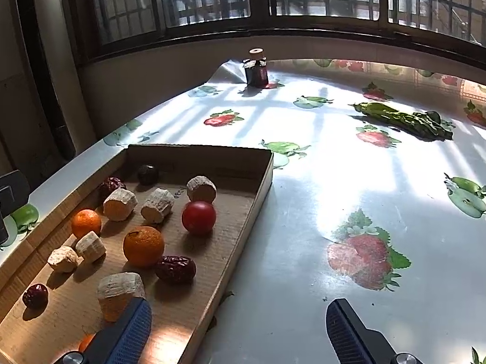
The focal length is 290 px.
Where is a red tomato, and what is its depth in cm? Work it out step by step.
Position in the image: (199, 215)
Opposite edges: (182, 218), (215, 218)
Size in pixels = 215 - 182 = 33 px
True size ~ 3.0 cm
Depth = focal length * true size / size in pixels = 290 * 3.0 / 33 = 26.4 cm
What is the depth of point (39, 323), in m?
0.193
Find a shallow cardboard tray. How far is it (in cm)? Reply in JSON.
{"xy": [25, 339], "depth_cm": 18.1}
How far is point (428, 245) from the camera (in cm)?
22.2
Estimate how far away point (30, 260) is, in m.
0.233
